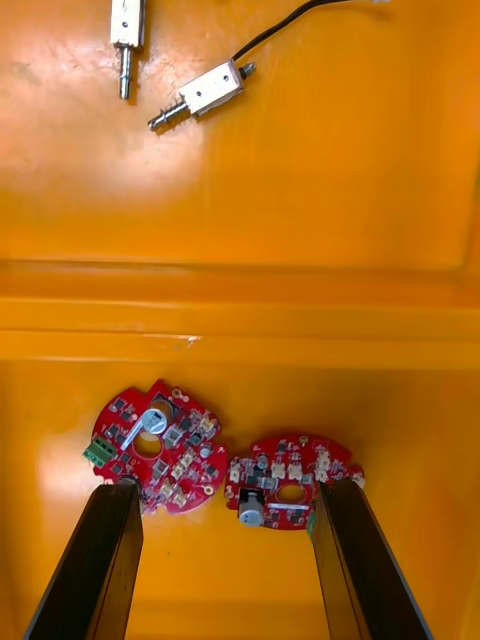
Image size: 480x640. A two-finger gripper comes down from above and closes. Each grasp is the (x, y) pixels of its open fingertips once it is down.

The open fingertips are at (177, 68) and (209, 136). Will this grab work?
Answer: Yes

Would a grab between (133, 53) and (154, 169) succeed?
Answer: No

